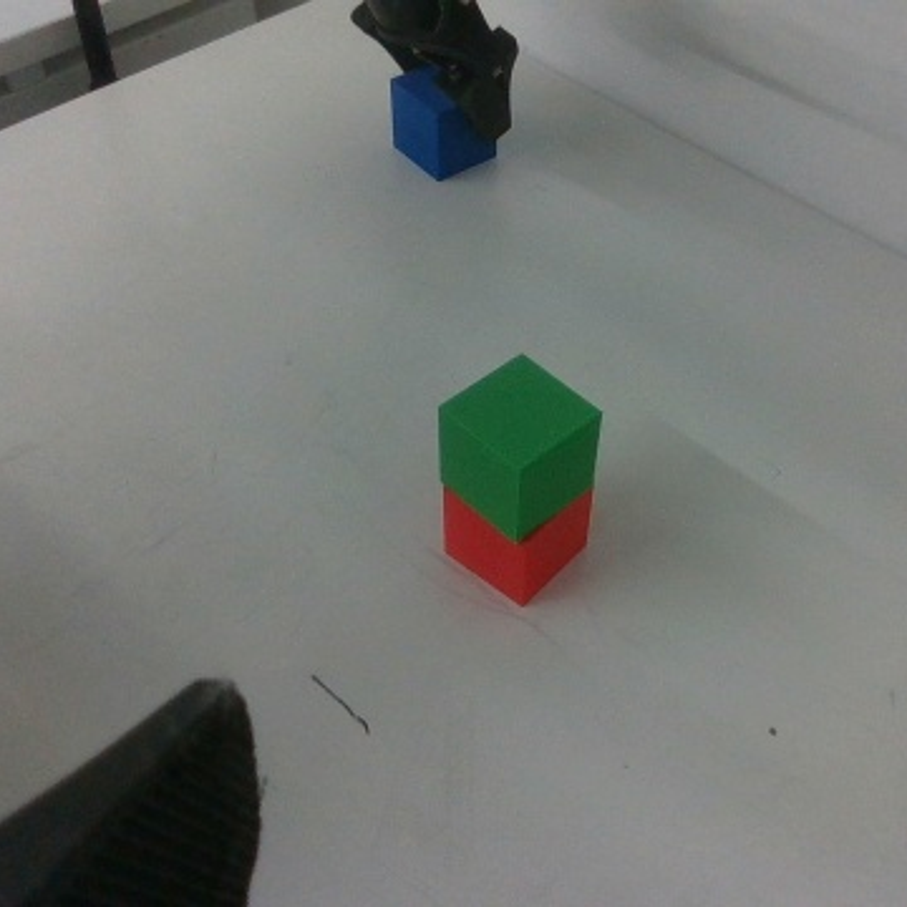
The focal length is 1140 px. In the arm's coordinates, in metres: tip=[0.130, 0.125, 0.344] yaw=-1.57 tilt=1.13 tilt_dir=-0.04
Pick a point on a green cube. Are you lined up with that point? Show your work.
Green cube: pixel (520, 427)
Going straight down, the gripper lands: below the picture
Error right in the picture ≈ -0.001 m
Error up in the picture ≈ 0.281 m
Picture right, in the arm's axes = (cos(yaw), sin(yaw)) = (cos(-1.57), sin(-1.57)) = (0.001, -1.000)
Picture up, in the arm's axes = (-sin(yaw), cos(yaw)) = (1.000, 0.001)
Move = error right × picture right + error up × picture up = -0.001 × (0.001, -1.000) + 0.281 × (1.000, 0.001) = (0.281, 0.001) m
Goal = tip + move = (0.130, 0.125) + (0.281, 0.001) = (0.411, 0.126) m
Length of the move = √(0.281² + 0.001²) = 0.281 m
Lined up (within 0.02 m)? 0.281 ≥ 0.02, so no
